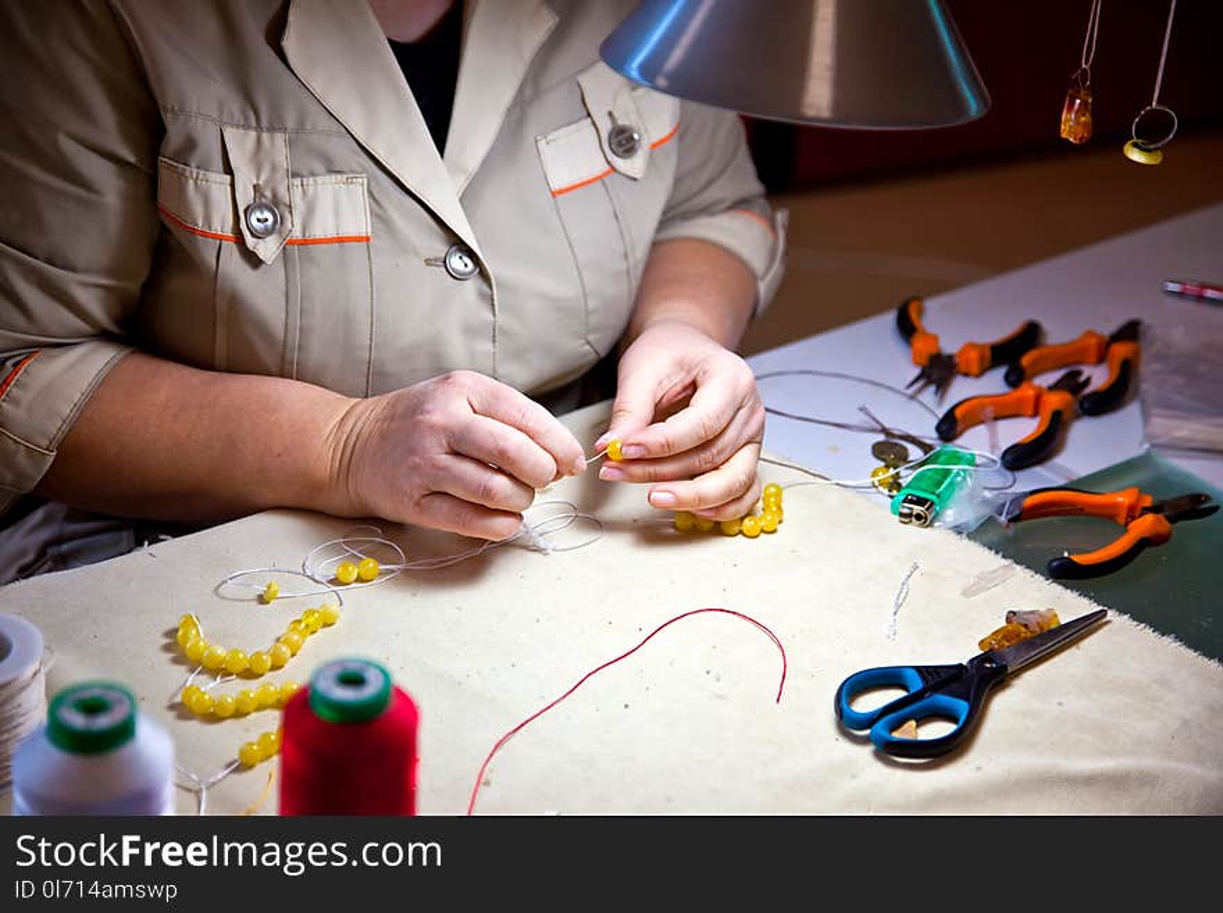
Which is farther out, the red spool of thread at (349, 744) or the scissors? scissors
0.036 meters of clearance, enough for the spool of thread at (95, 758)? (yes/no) No
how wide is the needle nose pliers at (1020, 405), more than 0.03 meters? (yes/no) Yes
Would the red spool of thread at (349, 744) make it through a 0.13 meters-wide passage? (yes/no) Yes
